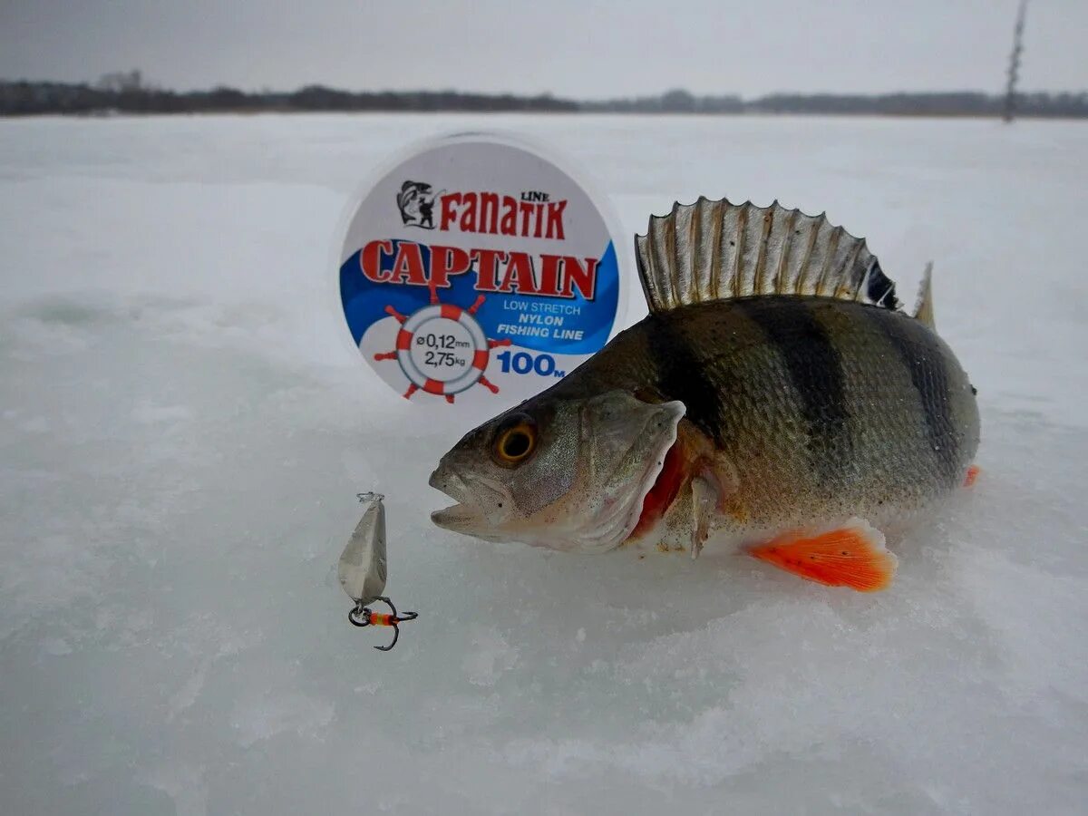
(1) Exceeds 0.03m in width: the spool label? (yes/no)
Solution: Yes.
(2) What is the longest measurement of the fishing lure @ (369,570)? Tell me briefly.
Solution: Around 0.029m long.
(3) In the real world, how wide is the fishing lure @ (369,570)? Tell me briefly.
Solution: Probably around 0.009m.
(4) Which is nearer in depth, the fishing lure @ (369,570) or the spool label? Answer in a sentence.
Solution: The closer one is the fishing lure.
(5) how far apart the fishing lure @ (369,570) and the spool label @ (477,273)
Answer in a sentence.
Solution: They're about 0.122m apart.
